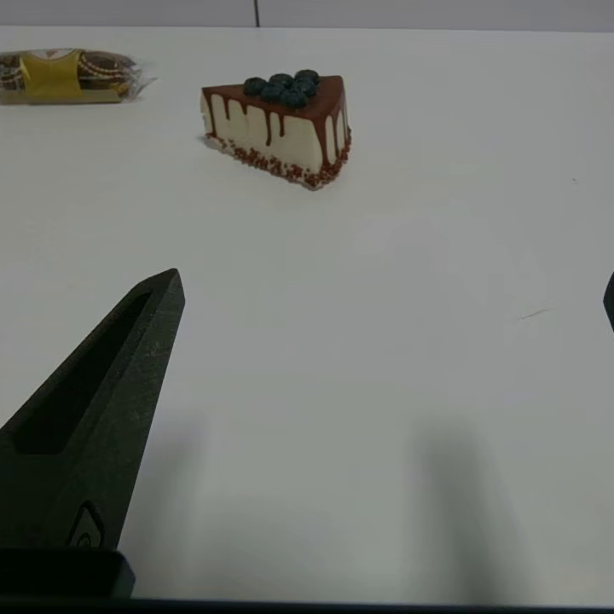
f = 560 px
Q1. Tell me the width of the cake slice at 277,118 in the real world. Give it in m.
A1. The cake slice at 277,118: about 0.057 m.

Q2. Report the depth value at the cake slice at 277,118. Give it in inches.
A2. Looks like 12.6 in.

